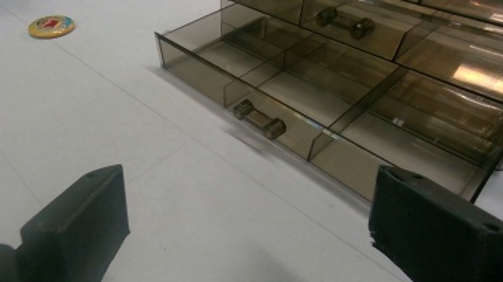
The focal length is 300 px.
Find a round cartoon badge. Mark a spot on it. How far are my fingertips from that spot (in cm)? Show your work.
Where the fingertips would meet: pixel (245, 181), depth: about 11.2 cm
Round cartoon badge: pixel (51, 26), depth: about 29.7 cm
Forward = object depth - fingertip depth = 29.7 - 11.2 = 18.5 cm
Right of the fingertips: about -17.9 cm
Down from the fingertips: about -14.4 cm
Distance = sqrt(forward^2 + right^2 + down^2) = sqrt(18.5^2 + (-17.9)^2 + (-14.4)^2) = 29.5 cm
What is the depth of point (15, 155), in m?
0.187
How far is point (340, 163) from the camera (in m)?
0.165
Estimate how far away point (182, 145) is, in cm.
19.2
